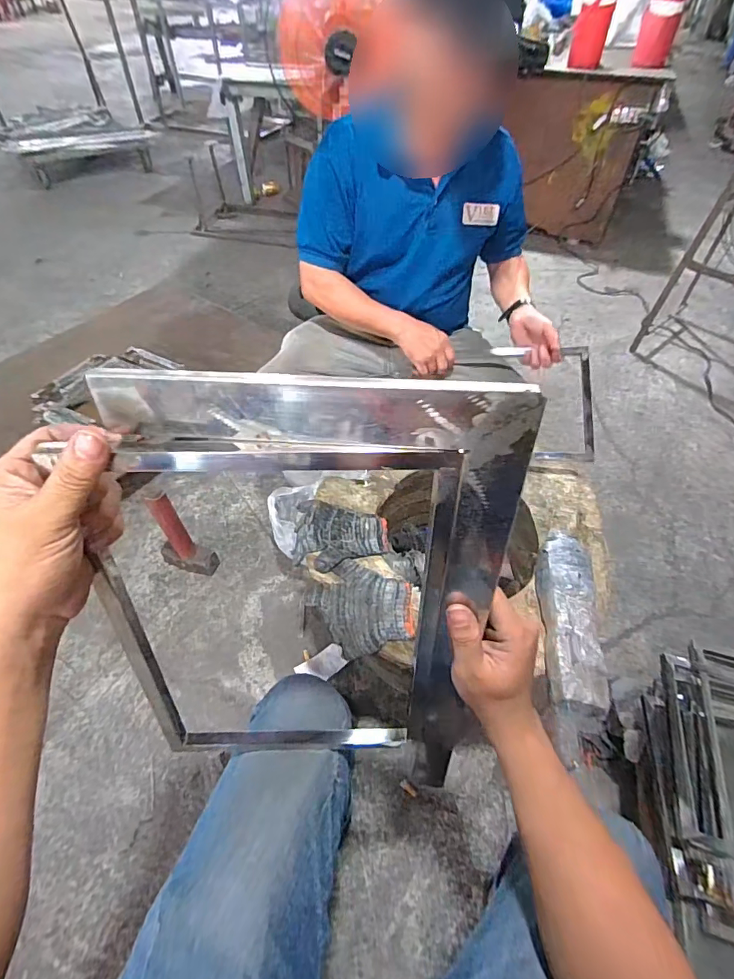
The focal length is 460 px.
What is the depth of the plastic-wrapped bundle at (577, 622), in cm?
71.0
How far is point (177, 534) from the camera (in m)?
1.08
